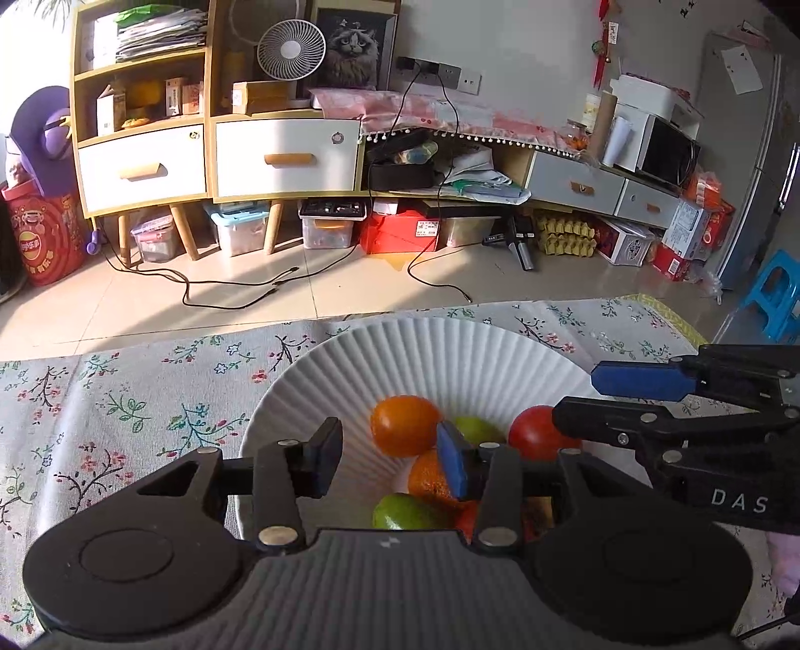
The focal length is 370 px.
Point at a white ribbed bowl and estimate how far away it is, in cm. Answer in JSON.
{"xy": [490, 373], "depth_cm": 21.9}
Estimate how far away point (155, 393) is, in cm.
20.1
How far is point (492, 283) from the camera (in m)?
1.03
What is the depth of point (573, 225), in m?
1.22
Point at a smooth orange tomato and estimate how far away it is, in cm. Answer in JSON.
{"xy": [404, 423], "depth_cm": 17.2}
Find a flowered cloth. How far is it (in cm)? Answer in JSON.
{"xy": [87, 425], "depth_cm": 16.9}
